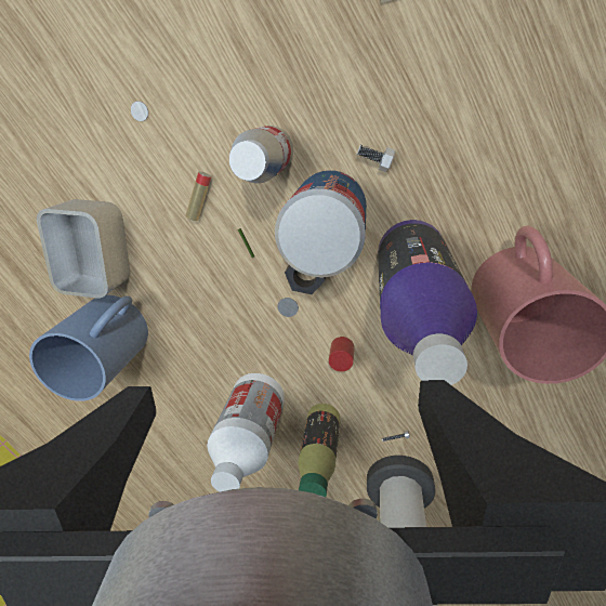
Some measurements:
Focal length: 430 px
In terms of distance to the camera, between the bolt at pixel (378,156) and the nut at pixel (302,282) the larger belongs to the nut.
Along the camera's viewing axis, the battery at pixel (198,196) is 18 inches out.
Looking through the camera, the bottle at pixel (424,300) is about 11 inches away.
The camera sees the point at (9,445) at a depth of 26 inches.
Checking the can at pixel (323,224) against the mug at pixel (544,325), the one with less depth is the can.
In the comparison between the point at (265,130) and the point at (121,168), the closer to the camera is the point at (265,130).
